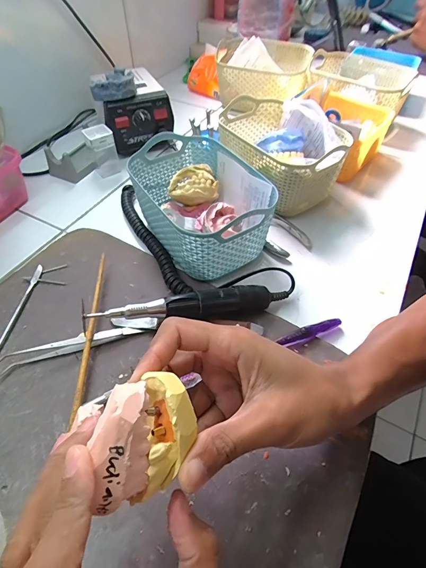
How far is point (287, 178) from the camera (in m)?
0.41
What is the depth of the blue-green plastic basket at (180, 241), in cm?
37.9
